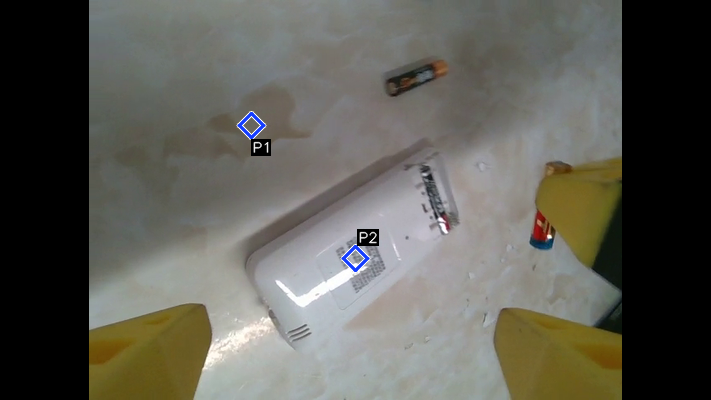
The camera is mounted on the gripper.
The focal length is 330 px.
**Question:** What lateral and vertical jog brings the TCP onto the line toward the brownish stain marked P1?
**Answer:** left 4.5 cm; up 3.9 cm

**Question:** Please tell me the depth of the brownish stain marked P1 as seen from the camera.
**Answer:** ~14.5 cm

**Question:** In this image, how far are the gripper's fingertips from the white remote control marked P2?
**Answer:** ~6.4 cm

